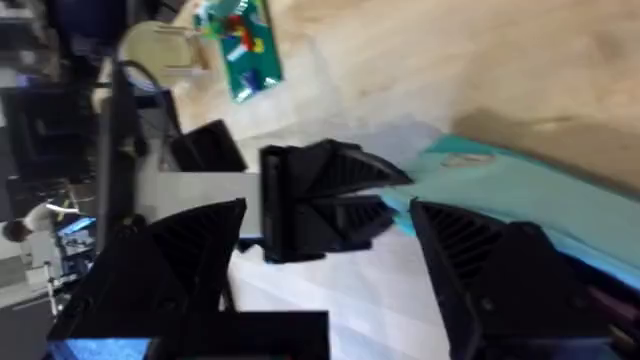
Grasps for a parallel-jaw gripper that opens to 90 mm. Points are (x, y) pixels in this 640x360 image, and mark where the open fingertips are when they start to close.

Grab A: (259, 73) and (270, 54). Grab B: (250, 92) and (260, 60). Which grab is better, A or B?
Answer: B

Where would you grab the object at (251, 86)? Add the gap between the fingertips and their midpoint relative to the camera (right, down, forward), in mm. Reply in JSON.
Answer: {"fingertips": [[252, 65], [261, 97]], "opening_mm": 50, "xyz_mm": [-98, -136, 534]}

